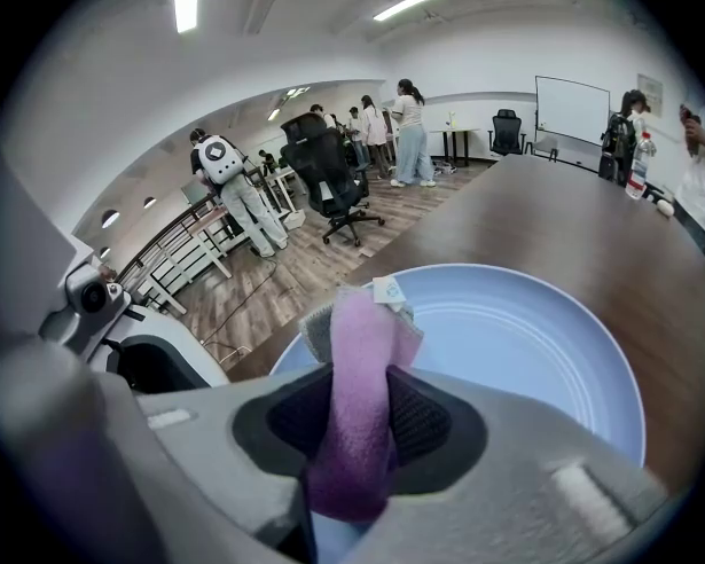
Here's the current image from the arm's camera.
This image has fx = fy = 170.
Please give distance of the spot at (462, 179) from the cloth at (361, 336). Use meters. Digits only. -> 3.42
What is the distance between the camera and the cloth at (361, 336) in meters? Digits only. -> 0.10
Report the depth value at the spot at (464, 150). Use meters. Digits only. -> 2.81
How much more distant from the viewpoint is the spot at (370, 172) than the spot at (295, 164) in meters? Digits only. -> 2.70
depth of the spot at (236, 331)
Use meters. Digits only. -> 1.31
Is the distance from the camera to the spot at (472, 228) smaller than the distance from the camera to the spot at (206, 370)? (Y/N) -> N.
